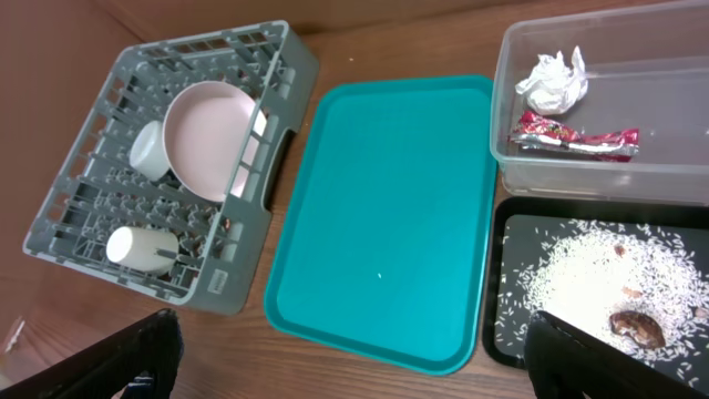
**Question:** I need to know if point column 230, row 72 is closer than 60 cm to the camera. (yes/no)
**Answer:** no

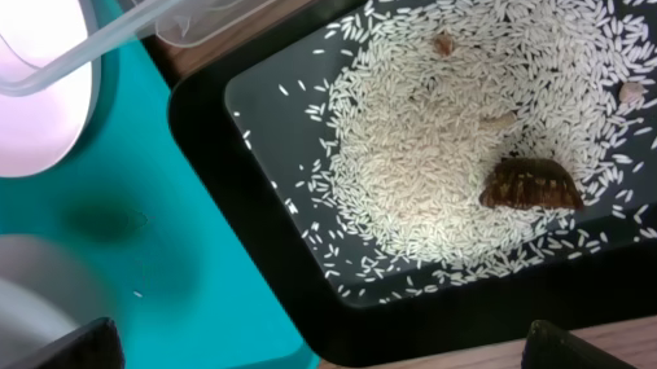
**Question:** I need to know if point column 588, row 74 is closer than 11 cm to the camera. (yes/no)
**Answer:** no

